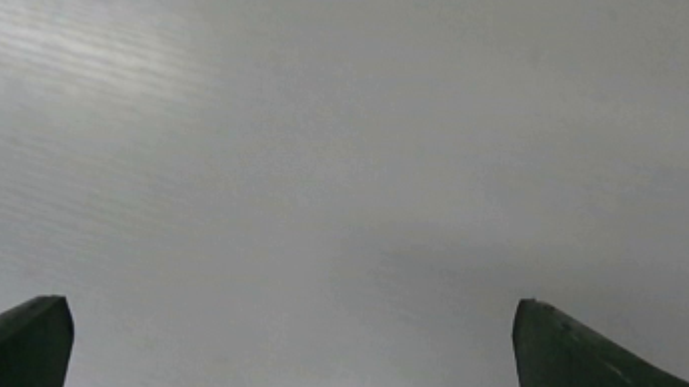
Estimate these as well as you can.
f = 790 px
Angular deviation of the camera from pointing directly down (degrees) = 7
